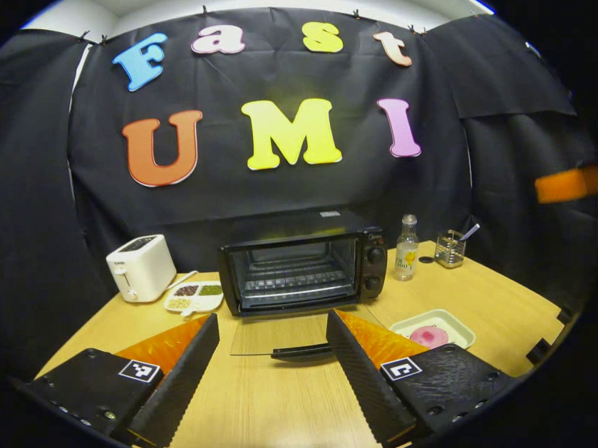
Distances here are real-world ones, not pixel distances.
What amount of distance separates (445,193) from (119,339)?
1.224m

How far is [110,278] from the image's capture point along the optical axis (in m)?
0.616

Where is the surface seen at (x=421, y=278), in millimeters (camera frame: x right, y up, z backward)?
(322, -161, -518)

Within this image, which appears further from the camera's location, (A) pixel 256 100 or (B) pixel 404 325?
(A) pixel 256 100

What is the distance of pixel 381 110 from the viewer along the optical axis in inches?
29.95

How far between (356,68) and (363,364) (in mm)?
1053

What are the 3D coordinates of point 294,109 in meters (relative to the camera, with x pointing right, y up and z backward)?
(-0.008, 0.468, -0.726)

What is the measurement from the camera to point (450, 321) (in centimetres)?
31.6

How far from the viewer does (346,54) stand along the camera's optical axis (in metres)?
0.706

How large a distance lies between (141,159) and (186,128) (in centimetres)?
19.3

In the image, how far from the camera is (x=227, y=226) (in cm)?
70.0

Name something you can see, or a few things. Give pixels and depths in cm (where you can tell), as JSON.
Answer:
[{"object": "white toaster", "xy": [141, 268], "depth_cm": 42.7}, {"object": "dark door handle", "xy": [303, 351], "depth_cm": 29.6}, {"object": "clear bottle", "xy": [406, 247]}, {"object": "electric oven", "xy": [303, 263], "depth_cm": 56.3}, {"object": "small holder", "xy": [450, 248], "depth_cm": 52.8}]

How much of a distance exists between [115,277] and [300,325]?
0.445 metres

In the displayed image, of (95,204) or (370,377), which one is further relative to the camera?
(95,204)

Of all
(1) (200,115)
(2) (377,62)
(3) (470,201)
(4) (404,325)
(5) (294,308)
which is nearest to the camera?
(4) (404,325)

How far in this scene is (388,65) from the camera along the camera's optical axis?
2.377 ft

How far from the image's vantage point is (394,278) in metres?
0.538

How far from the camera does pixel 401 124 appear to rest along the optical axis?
0.771 meters
